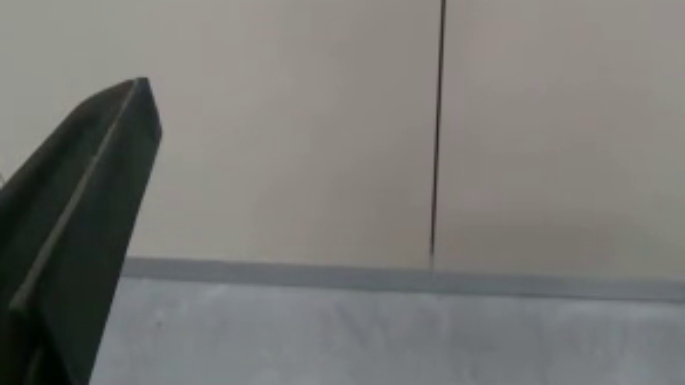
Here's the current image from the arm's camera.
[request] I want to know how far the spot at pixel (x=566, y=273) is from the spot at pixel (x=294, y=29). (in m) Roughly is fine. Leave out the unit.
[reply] 0.37
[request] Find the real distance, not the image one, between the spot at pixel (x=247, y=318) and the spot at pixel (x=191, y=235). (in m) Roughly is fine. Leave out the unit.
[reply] 0.15
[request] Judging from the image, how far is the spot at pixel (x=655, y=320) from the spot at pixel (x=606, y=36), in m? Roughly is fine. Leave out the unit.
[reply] 0.41
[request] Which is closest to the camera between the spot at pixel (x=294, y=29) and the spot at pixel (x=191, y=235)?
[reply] spot at pixel (x=294, y=29)
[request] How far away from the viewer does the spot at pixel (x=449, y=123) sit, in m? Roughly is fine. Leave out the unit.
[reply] 0.61
